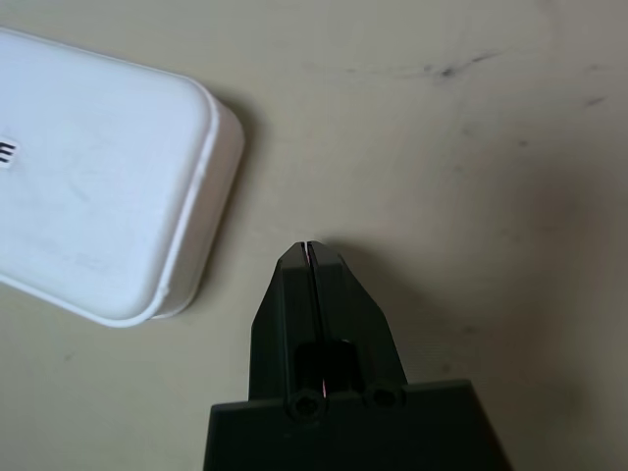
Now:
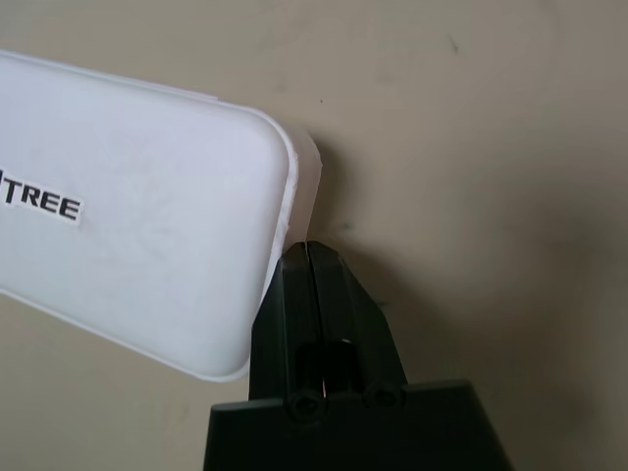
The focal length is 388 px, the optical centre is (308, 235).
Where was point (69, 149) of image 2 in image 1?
out of view
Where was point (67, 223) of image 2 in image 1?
out of view
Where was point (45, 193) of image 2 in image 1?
out of view
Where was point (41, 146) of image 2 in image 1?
out of view
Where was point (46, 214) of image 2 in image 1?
out of view
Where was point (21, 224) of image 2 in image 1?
out of view
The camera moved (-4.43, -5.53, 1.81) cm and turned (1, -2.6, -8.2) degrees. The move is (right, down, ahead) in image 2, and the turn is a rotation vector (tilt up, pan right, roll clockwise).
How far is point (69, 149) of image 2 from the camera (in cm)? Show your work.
Match in image 1: out of view, so can't triangulate
Depth ≈ 13.4 cm
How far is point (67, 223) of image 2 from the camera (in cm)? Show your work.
Match in image 1: out of view, so can't triangulate
Depth ≈ 13.6 cm
